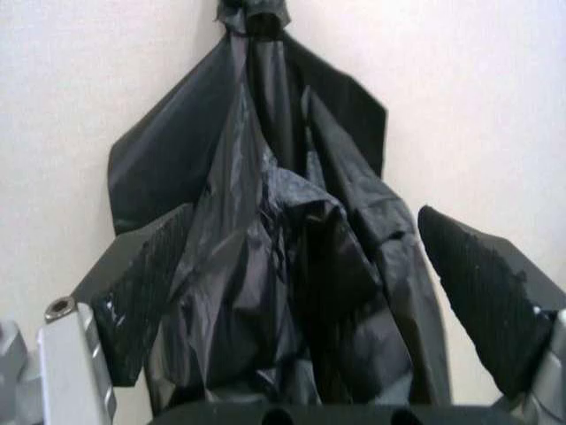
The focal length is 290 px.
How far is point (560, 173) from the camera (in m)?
0.547
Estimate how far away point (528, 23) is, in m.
0.419
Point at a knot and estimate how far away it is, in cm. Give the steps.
Pixel: (262, 18)
Endpoints: (217, 19), (289, 19)
Span in the image = 289 − 217 = 72 px
True span ≈ 6.0 cm
Depth = focal length × true span / span in the image = 290 × 6.0 / 72 = 24.2 cm
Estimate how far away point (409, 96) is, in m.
0.365
